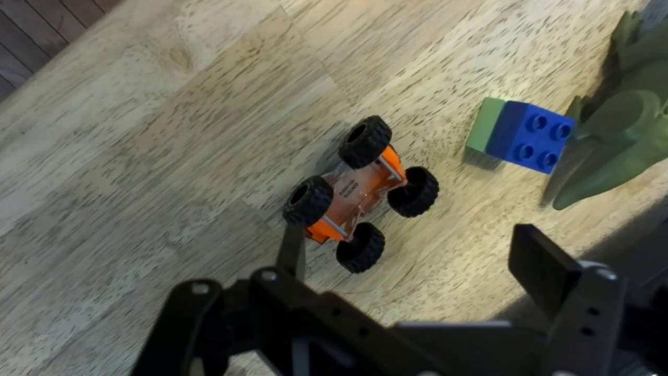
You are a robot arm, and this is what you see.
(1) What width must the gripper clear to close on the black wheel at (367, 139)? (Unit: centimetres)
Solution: 2.6 centimetres.
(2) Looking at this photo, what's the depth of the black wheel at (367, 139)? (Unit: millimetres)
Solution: 174 millimetres.
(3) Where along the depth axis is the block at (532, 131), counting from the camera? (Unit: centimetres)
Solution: 19.8 centimetres.
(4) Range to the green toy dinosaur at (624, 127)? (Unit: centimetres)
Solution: 21.4 centimetres.
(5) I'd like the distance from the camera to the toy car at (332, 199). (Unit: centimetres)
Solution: 18.2 centimetres.
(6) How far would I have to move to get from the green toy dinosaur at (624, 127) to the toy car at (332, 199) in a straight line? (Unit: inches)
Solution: 6.7 inches.
